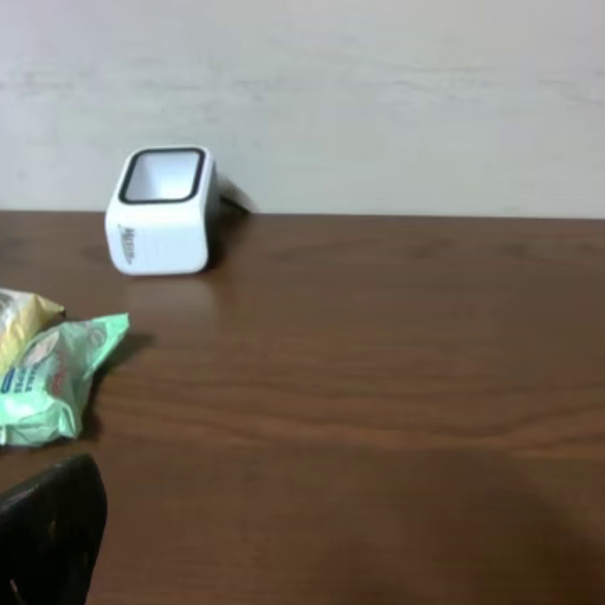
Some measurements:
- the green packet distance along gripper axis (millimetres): 178
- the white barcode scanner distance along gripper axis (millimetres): 398
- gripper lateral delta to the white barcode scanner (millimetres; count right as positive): -184
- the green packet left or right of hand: left
